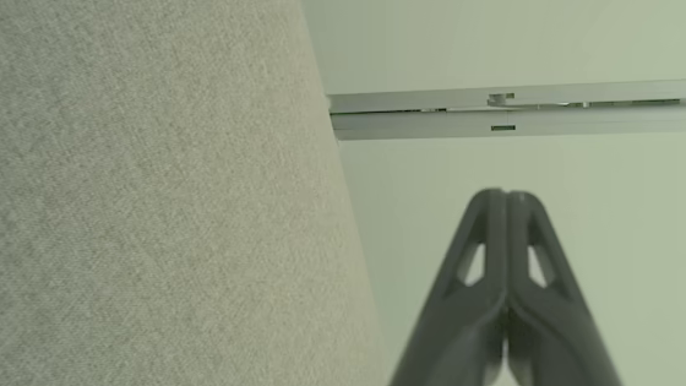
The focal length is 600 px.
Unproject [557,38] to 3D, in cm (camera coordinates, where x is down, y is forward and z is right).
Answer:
(-20.1, 72.8, 27.4)

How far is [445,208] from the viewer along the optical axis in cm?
91.6

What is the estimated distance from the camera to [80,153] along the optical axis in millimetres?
227

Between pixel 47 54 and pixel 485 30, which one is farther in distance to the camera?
pixel 485 30

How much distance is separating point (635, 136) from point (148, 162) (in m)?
0.697

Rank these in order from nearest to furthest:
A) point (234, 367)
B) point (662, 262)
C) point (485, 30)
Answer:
1. point (234, 367)
2. point (485, 30)
3. point (662, 262)

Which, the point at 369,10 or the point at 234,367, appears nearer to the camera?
the point at 234,367

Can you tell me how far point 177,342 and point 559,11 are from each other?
2.041ft

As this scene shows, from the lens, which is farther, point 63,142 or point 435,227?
point 435,227

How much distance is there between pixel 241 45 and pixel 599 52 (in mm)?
552

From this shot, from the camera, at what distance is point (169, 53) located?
10.71 inches

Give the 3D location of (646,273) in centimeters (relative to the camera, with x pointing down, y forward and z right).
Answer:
(13.0, 87.3, 47.6)

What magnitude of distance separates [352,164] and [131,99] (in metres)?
0.674

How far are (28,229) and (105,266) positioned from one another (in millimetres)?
36

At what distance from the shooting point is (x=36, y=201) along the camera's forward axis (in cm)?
21.0

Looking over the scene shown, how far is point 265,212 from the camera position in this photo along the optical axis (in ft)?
1.179

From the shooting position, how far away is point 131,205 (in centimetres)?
25.0

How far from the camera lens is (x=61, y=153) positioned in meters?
0.219

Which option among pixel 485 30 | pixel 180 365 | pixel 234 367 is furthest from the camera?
pixel 485 30

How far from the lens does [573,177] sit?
826 mm

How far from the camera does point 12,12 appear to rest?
0.201 meters

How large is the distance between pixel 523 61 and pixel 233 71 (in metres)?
0.536

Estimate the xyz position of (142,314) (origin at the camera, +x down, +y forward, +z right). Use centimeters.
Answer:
(4.7, 25.7, -7.6)
